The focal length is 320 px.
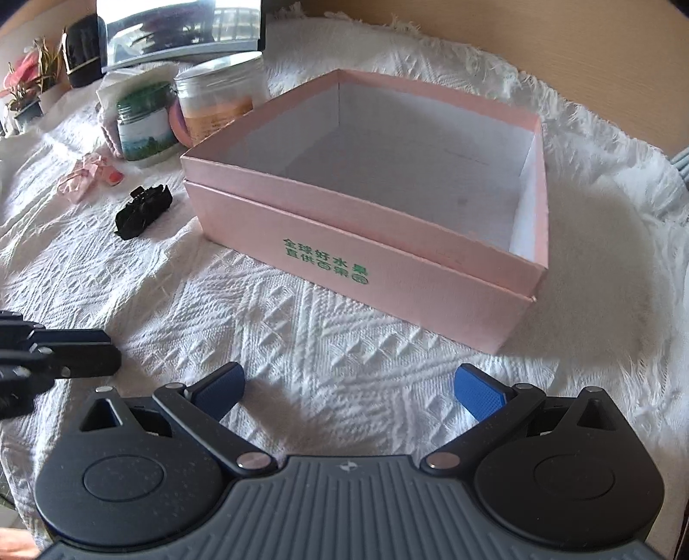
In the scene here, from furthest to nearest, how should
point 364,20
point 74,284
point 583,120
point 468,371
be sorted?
point 364,20 > point 583,120 > point 74,284 > point 468,371

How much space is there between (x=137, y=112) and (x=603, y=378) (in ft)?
1.437

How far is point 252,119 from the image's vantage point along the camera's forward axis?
194 millimetres

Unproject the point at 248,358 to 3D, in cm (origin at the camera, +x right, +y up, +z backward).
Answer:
(-5.1, -3.3, -15.5)

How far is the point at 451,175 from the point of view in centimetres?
25.3

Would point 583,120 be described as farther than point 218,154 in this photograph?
Yes

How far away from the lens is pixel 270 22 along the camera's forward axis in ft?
1.093

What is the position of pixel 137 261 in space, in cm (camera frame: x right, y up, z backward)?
(-15.4, 2.3, -19.7)

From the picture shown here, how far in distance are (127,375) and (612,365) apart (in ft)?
0.941

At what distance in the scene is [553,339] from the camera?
0.158m

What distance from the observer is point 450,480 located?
0.051m

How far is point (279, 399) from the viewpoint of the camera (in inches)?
5.59

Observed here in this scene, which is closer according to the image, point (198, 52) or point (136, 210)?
point (136, 210)

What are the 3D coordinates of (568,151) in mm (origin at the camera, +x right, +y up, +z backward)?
(234, 151, -258)

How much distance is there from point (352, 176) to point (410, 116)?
3.56 inches

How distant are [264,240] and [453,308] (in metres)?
0.107

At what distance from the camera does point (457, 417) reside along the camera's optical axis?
13.6cm

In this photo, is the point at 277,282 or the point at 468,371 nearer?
the point at 468,371

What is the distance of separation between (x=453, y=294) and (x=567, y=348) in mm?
89

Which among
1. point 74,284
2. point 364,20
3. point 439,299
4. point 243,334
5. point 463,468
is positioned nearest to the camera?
point 463,468

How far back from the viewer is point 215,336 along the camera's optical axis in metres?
0.162

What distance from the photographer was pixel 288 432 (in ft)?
0.434

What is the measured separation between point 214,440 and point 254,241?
13.8 centimetres
